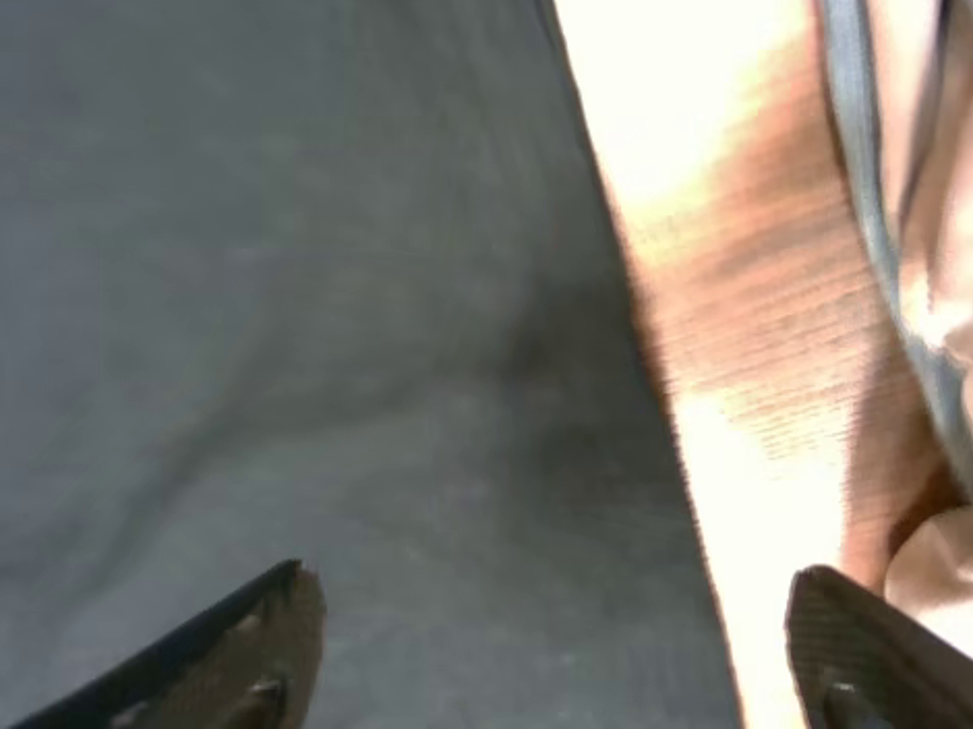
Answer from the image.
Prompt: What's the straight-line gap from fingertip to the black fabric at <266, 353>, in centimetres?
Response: 12.1

